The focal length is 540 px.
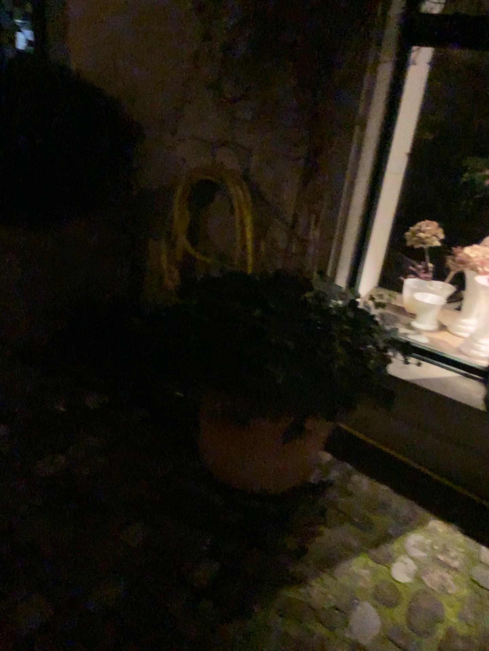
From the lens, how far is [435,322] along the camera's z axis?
2.41 meters

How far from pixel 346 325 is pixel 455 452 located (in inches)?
26.5

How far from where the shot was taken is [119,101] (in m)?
2.41

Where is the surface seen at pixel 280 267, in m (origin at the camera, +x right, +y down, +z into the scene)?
(0.14, -0.20, 2.12)

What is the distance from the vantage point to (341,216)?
6.53 ft

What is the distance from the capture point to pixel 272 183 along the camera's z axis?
2.01m

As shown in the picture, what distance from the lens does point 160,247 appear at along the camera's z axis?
98.3 inches

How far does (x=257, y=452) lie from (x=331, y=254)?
83 centimetres

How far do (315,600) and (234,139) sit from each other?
1.57 m

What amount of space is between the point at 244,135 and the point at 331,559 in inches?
58.4

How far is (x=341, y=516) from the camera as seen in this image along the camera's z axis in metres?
1.76

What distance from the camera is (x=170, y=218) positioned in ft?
7.91

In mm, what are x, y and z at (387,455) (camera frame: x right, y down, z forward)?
(554, 528, 2070)

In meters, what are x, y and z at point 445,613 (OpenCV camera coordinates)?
(0.57, 0.83, 1.50)

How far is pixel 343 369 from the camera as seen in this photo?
5.06 feet

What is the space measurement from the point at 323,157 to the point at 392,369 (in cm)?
82

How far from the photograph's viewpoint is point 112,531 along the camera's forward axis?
62.2 inches

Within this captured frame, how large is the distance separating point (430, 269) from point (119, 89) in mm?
1635
